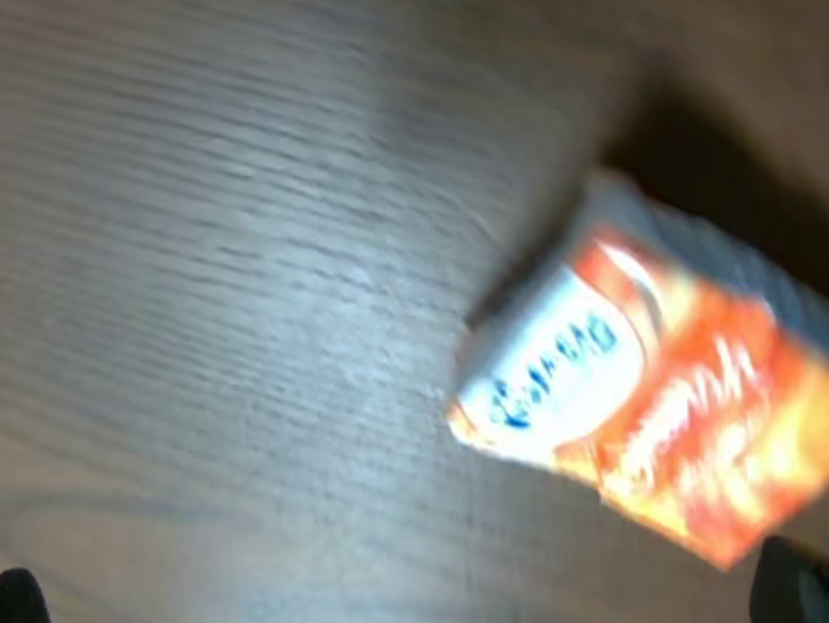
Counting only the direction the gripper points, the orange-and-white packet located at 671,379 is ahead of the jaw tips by 3.9 centimetres.
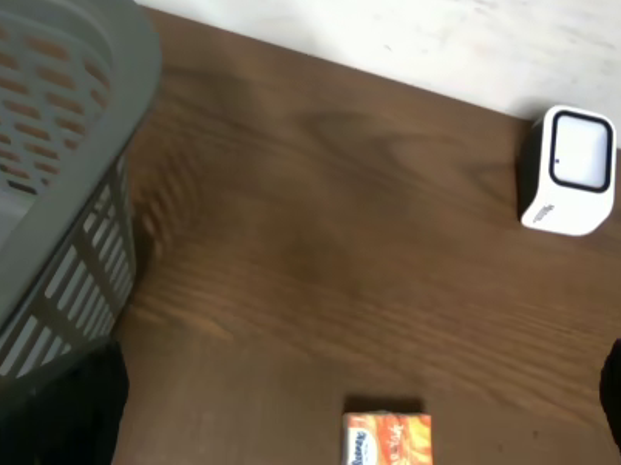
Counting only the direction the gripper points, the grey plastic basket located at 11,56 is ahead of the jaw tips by 24.3 centimetres.
